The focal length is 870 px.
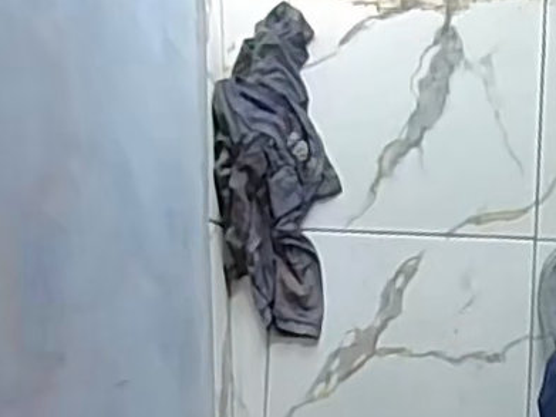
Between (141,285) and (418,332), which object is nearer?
(141,285)

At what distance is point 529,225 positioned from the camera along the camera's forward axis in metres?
1.30

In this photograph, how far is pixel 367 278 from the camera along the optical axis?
4.407ft

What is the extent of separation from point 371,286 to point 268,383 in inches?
8.79

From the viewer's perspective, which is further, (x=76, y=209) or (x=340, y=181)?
(x=340, y=181)

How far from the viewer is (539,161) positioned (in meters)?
1.31

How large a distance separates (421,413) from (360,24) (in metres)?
0.61

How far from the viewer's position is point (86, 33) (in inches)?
35.18

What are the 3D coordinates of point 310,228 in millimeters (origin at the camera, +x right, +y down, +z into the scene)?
(52, 32, 1360)

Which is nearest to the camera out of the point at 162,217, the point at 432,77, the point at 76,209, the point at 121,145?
the point at 76,209

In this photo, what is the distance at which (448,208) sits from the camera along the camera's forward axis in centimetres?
133.5

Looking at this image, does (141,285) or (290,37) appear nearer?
(141,285)

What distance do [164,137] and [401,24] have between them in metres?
0.47

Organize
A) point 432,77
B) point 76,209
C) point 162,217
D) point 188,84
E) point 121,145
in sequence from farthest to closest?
point 432,77, point 188,84, point 162,217, point 121,145, point 76,209

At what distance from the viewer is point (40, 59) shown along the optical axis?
0.79 meters

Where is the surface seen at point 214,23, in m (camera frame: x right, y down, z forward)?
(-0.098, -0.287, 1.398)

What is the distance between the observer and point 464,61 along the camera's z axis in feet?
4.44

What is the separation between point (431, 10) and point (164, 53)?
0.46 m

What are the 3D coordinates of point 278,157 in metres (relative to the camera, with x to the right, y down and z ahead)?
(0.001, -0.077, 1.349)

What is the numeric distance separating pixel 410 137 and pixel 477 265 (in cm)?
22.3

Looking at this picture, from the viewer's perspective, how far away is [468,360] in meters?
1.30

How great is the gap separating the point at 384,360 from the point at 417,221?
0.723 feet

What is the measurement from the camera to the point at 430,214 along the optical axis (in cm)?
133.9
